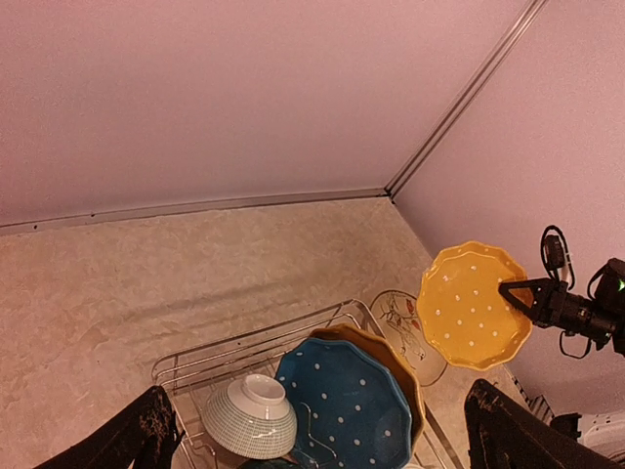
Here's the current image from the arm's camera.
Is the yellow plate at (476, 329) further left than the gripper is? no
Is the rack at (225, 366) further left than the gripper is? yes
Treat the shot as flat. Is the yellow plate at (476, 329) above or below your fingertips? above
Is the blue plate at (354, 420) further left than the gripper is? no
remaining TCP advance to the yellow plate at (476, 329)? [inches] 11.2 in
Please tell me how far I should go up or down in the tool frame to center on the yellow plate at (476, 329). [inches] down 9.3 in
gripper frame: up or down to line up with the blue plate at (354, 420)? down
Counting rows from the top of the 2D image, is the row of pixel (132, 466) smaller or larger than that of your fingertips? larger
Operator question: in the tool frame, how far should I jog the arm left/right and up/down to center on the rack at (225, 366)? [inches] left 4.8 in, down 10.7 in
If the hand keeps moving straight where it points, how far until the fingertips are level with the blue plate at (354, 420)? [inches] 6.0 in
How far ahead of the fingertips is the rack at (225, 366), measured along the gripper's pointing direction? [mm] 256 mm
